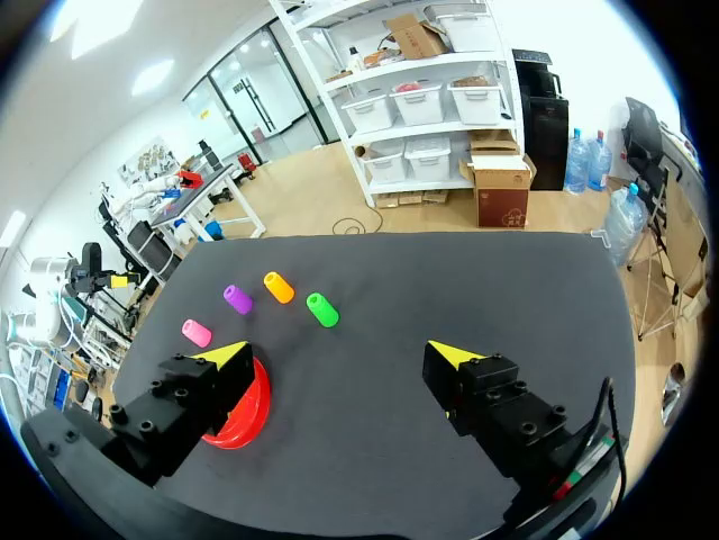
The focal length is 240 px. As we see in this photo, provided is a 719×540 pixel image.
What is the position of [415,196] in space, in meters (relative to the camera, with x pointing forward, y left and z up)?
(1.689, -0.515, 0.499)

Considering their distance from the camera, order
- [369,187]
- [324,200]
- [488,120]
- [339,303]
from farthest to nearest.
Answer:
[324,200], [369,187], [488,120], [339,303]

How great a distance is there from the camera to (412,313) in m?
0.309

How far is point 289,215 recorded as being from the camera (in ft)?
7.513

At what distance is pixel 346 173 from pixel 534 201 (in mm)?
1877

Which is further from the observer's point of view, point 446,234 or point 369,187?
point 369,187

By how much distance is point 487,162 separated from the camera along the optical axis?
1109 millimetres

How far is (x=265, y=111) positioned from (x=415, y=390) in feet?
14.580

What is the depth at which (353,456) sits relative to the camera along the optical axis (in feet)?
0.671

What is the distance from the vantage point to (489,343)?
0.777 ft

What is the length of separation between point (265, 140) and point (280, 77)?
4.137 ft

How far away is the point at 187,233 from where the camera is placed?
275.9cm

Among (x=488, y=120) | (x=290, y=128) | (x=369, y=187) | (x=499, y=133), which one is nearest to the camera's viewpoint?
(x=488, y=120)

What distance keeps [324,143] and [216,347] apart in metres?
3.796

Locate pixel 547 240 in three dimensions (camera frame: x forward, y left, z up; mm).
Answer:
(283, -328, 37)

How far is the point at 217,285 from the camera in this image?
55.1 cm

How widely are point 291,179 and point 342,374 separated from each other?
10.002 feet

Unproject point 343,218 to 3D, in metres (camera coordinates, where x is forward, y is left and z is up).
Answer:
(1.900, 0.026, 0.354)

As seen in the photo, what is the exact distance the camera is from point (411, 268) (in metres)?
0.361

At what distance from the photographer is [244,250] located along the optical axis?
0.611m

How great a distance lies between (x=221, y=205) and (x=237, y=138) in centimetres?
158.5

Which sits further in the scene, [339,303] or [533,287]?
[339,303]

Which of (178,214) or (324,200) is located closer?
(178,214)
